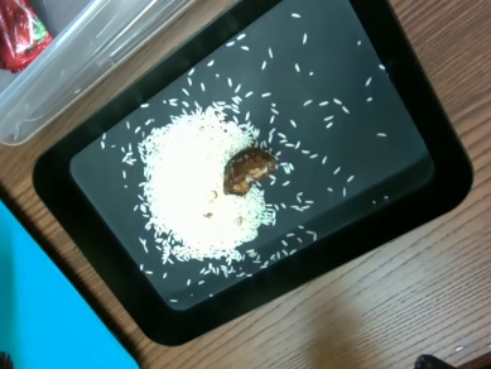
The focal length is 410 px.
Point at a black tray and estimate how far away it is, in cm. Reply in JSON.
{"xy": [407, 162], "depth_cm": 30.0}
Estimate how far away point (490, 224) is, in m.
0.31
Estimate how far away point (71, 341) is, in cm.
40.6
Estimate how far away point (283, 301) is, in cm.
35.6
